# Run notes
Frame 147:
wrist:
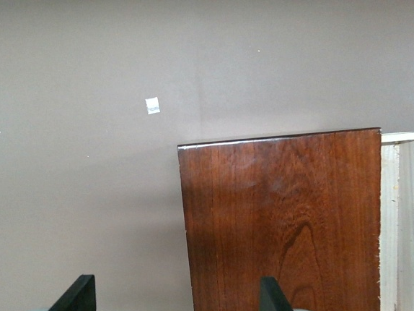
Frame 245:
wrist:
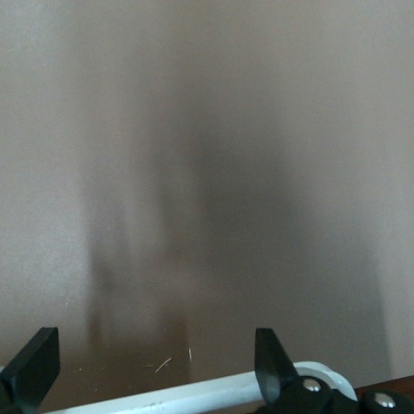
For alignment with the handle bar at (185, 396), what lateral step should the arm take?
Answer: Right 0.5 in
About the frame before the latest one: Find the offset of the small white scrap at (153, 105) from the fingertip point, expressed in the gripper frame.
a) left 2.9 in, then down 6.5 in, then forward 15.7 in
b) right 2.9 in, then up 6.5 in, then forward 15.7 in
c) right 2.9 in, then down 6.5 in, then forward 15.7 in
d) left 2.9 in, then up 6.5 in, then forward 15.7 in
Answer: d)
